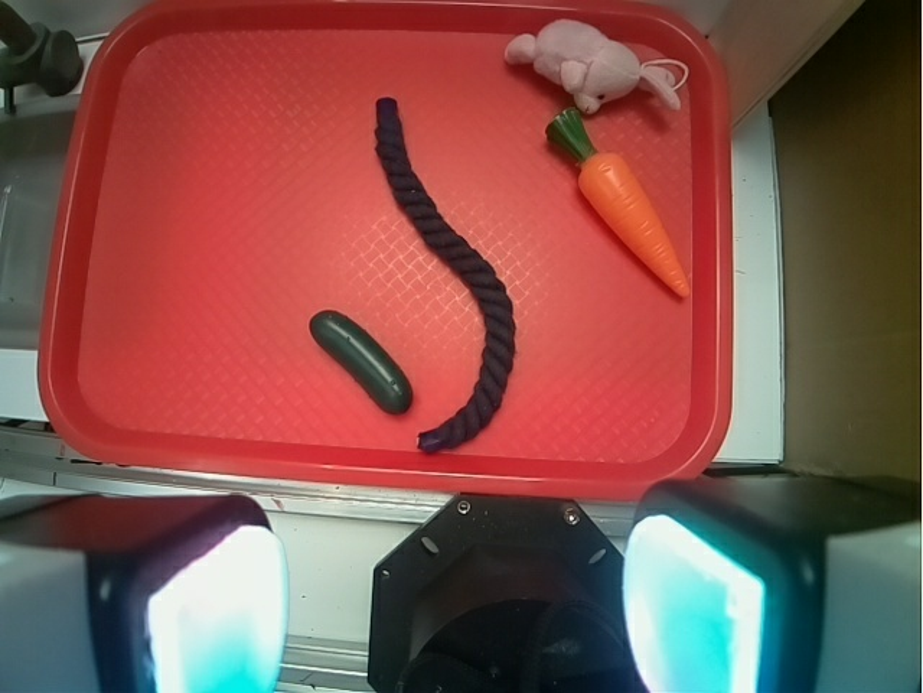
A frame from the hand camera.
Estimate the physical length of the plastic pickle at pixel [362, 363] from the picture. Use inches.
Around 3.0 in

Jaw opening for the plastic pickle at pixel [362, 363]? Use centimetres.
Around 2.3 cm

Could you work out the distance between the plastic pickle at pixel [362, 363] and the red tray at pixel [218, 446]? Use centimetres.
Around 10.2 cm

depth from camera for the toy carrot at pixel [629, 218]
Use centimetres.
Around 27.3 cm

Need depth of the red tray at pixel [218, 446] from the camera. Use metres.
Around 0.281 m

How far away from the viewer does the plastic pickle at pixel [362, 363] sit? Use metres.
Around 0.272 m

